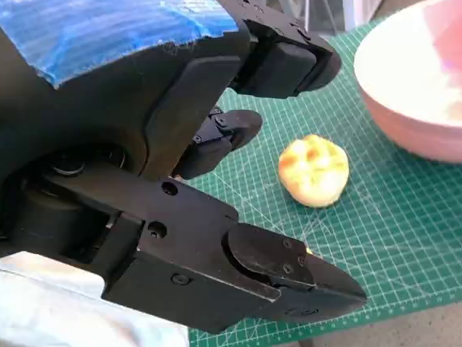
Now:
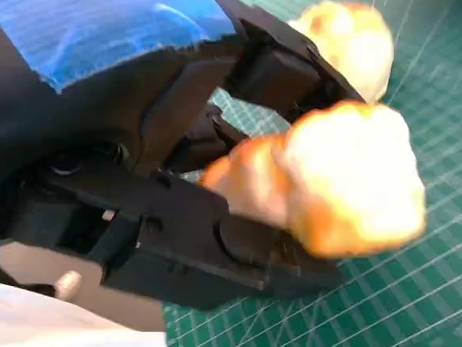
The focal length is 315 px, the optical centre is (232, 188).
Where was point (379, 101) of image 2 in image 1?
[332, 204]
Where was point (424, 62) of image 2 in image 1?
[362, 190]
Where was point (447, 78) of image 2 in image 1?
[368, 206]
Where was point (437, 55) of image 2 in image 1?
[369, 188]
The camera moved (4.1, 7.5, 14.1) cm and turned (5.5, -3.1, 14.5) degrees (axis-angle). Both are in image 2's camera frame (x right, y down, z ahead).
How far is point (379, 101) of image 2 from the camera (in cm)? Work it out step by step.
Same point in image 1: (332, 204)
Lens distortion: small
Corrected for the turn = (332, 204) rotated by (-5.5, 3.1, -14.5) degrees = (356, 206)
Parallax in y = 206 - 101 = 105 px
Pixels from centre = 206 - 188 = 18 px
Depth = (focal length * move down - pixels from centre * move ahead) / parallax = (315 * 7.5 - 18 * 14.1) / 105 = (2362.5 - 253.8) / 105 = 2108.7 / 105 = 20.1 cm
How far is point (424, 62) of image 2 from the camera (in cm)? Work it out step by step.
Same point in image 1: (362, 190)
Lens distortion: small
Corrected for the turn = (362, 190) rotated by (-5.5, 3.1, -14.5) degrees = (382, 185)
Parallax in y = 185 - 62 = 123 px
Pixels from centre = 185 - 188 = -3 px
Depth = (focal length * move down - pixels from centre * move ahead) / parallax = (315 * 7.5 - (-3) * 14.1) / 123 = (2362.5 - (-42.3)) / 123 = 2404.8 / 123 = 19.6 cm
